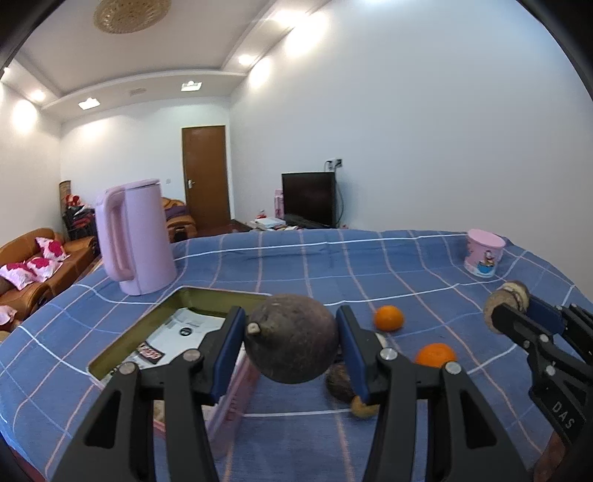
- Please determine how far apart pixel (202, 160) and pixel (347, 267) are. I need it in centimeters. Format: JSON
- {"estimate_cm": 428.1}
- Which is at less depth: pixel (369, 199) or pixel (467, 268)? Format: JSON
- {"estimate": "pixel (467, 268)"}
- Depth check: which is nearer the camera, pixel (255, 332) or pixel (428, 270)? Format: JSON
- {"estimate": "pixel (255, 332)"}
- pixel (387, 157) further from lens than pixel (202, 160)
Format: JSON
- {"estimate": false}
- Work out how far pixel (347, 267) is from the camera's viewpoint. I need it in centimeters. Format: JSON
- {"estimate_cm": 44.8}
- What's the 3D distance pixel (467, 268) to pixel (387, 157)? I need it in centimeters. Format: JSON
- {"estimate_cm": 114.3}
